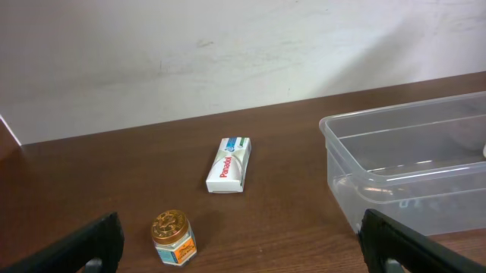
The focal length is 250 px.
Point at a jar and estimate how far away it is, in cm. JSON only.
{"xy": [172, 236], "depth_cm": 24.7}
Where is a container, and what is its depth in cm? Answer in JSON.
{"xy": [407, 162], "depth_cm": 35.0}
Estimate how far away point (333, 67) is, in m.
0.591
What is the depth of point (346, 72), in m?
0.600
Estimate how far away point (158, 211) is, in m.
0.351
